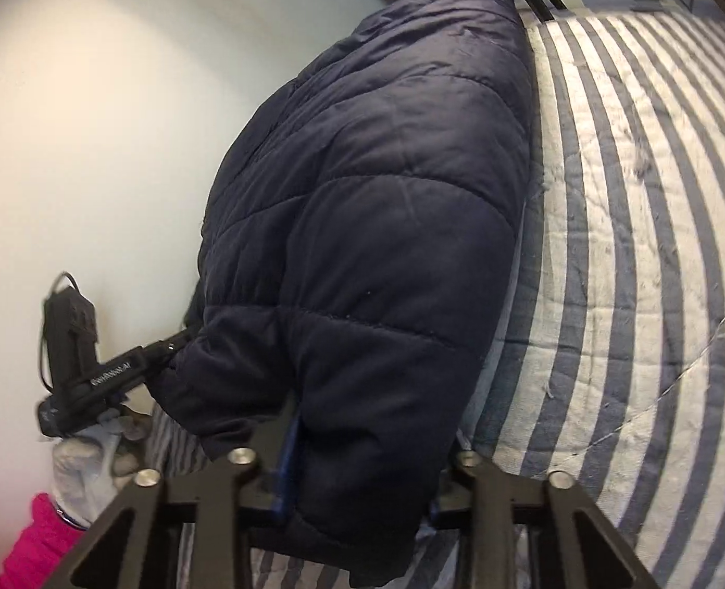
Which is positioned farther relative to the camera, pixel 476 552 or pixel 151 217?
pixel 151 217

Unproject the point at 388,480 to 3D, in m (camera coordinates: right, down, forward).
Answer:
(0.007, 0.048, 0.073)

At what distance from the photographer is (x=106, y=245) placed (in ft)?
1.018

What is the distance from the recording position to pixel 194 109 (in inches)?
14.33

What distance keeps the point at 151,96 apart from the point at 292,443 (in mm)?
490

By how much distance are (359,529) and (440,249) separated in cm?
8.4

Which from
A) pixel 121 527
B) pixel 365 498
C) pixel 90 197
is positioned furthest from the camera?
pixel 90 197

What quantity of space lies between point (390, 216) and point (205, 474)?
3.37 inches

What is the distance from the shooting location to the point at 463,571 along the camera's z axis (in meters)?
0.044

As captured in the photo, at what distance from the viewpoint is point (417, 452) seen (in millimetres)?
73

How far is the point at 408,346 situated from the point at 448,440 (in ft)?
0.091

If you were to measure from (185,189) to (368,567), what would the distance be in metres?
0.459

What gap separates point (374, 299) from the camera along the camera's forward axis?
0.281 ft

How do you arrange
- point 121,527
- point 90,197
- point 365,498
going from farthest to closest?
point 90,197 → point 365,498 → point 121,527

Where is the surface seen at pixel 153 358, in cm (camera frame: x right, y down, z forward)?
(-17.4, 5.1, 22.0)

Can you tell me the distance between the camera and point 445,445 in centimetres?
7.5

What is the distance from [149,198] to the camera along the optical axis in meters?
0.345

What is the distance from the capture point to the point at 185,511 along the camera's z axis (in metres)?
0.057

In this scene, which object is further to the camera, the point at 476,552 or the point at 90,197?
the point at 90,197

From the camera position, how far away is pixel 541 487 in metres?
0.063

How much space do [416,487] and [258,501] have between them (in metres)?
0.041

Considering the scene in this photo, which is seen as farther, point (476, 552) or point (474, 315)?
point (474, 315)

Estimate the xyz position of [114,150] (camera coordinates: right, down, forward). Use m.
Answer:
(-0.326, -0.200, 0.297)
